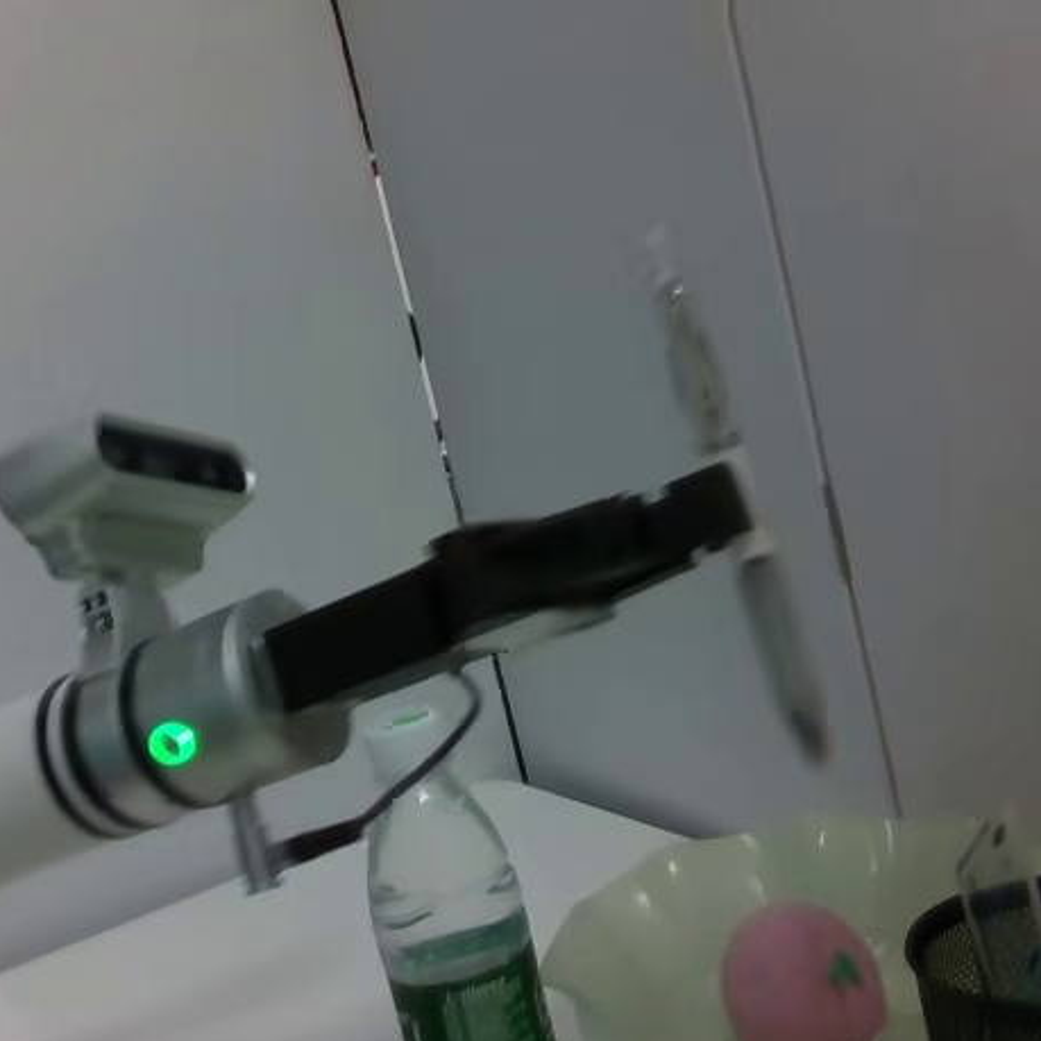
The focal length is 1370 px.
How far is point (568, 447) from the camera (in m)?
0.835
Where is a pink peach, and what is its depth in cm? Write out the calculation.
Location: (794, 987)
Endpoints: (722, 987), (881, 987)
Span in pixels = 881 - 722 = 159 px
Physical span ≈ 6.2 cm
Depth = focal length × physical span / span in pixels = 1370 × 6.2 / 159 = 53.4 cm
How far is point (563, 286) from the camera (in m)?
0.791
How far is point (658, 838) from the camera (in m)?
0.819
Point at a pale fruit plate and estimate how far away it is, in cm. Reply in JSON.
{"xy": [649, 926], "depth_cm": 61.4}
